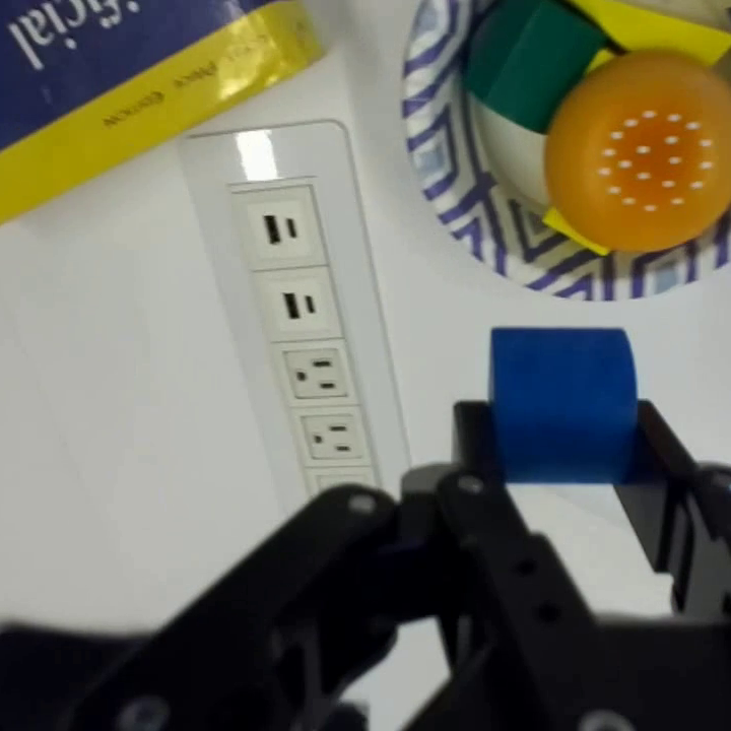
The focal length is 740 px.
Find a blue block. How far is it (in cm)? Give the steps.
Location: (560, 369)
Edges: (563, 329), (563, 482)
Apparent span = 482 - 329 = 153 px
Actual span ≈ 3.4 cm
Depth = focal length × actual span / apparent span = 740 × 3.4 / 153 = 16.4 cm
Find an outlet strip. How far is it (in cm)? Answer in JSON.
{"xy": [272, 176], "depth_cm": 32.5}
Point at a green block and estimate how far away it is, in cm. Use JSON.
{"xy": [534, 47], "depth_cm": 25.5}
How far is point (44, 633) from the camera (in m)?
0.51
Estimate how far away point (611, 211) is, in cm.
26.4
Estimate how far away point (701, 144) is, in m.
0.25
